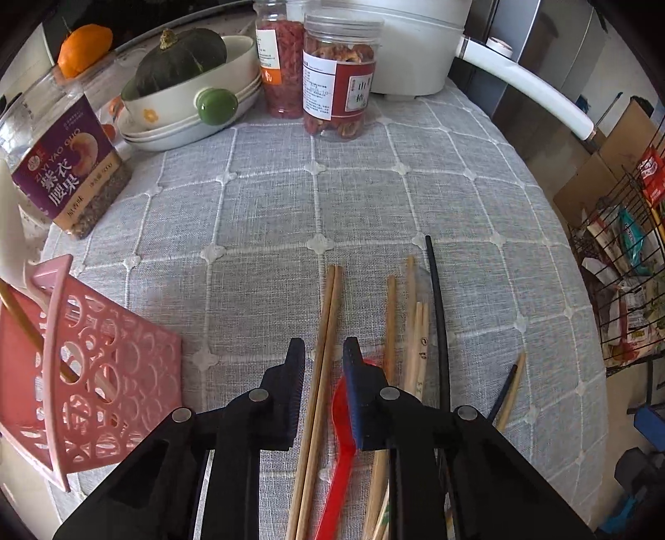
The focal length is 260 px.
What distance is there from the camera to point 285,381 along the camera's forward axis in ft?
0.293

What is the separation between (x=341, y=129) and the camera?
0.198 meters

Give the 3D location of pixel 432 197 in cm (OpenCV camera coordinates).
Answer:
(8.8, -6.8, 18.7)

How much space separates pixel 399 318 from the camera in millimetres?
148

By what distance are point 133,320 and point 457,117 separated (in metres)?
0.370

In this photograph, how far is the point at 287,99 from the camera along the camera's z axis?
0.197 meters

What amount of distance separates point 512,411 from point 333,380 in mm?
130

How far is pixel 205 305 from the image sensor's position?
5.86 inches

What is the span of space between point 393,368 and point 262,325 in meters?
0.079

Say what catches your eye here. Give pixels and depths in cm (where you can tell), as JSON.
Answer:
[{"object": "cashew jar", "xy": [62, 158]}, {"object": "red spoon", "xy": [343, 457], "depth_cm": 11.1}, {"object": "pink basket", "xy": [104, 374]}, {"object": "white spoon", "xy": [8, 233]}, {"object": "green squash", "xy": [181, 59]}]

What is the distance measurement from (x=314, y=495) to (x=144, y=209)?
24.7 centimetres

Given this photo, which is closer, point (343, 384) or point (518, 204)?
point (343, 384)

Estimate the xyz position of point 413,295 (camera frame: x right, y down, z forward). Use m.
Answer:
(0.056, 0.009, 0.154)

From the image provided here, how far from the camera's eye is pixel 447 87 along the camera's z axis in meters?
0.275

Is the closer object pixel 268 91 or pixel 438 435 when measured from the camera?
pixel 438 435

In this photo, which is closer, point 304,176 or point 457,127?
point 304,176

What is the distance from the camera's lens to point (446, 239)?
0.173 metres

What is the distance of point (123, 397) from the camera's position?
7.4 cm
